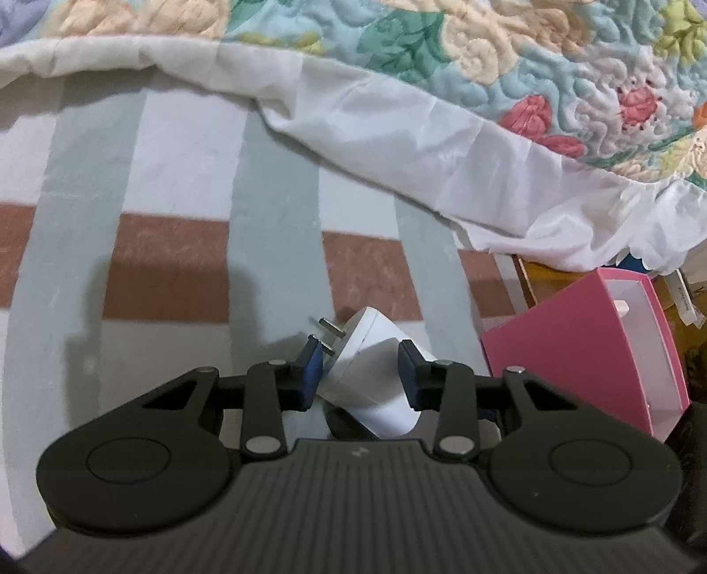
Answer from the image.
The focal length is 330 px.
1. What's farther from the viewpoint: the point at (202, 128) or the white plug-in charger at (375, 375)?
the point at (202, 128)
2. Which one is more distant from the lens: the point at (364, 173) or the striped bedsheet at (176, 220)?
the point at (364, 173)
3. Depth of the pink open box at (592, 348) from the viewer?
approx. 16.3 cm
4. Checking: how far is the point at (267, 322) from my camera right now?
approx. 17.7 cm
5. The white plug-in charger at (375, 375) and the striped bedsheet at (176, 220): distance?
approx. 14.5 cm
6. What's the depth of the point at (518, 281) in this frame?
approx. 32.2 cm
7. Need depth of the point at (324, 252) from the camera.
approx. 22.0 cm
